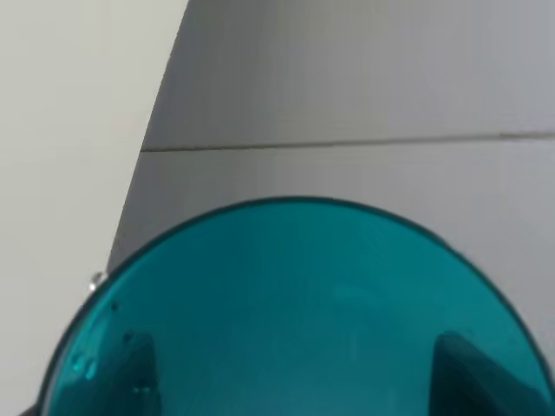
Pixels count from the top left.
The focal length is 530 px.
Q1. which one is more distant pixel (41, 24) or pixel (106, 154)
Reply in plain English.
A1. Farther: pixel (106, 154)

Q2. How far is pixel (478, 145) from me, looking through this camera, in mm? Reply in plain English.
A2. Around 373 mm.

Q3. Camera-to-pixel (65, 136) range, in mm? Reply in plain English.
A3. Pixel (65, 136) sits about 273 mm away.

